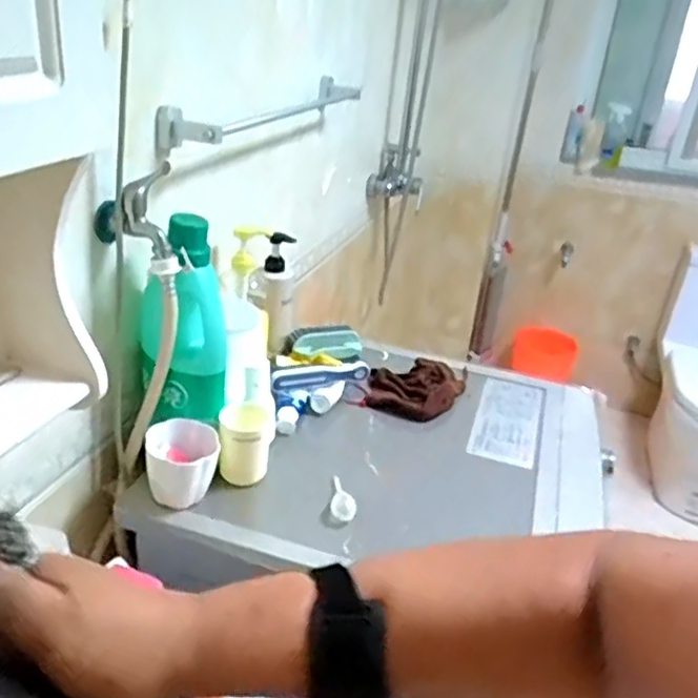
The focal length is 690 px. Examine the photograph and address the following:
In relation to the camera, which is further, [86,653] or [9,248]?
[9,248]

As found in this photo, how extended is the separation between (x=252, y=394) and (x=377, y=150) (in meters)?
1.182

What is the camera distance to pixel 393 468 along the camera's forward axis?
0.983 metres

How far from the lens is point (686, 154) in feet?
8.187

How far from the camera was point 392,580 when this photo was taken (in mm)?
342

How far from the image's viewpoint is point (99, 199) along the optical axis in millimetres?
776

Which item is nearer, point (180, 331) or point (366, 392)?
point (180, 331)

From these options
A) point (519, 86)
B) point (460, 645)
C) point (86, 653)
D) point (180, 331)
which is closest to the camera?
point (86, 653)

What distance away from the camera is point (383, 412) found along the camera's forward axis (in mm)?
1102

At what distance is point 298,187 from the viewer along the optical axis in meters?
1.501

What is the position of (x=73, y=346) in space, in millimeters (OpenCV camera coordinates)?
(-263, -3, 655)

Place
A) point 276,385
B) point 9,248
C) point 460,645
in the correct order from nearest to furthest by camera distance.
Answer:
point 460,645
point 9,248
point 276,385

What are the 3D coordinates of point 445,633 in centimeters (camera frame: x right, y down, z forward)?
(4.6, 13.6, 32.8)

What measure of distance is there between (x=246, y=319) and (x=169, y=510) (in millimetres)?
364

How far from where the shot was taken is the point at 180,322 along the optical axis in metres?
0.853

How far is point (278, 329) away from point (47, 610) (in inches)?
36.58

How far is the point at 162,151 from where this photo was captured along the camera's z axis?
0.884 meters

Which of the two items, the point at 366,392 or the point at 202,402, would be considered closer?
the point at 202,402

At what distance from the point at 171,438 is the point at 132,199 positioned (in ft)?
0.997

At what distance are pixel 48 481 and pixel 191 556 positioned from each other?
0.624 ft

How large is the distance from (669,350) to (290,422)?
1900mm

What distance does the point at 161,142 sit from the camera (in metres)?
0.878

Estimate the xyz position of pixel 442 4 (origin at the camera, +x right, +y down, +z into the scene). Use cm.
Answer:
(26.8, -99.2, 198.0)
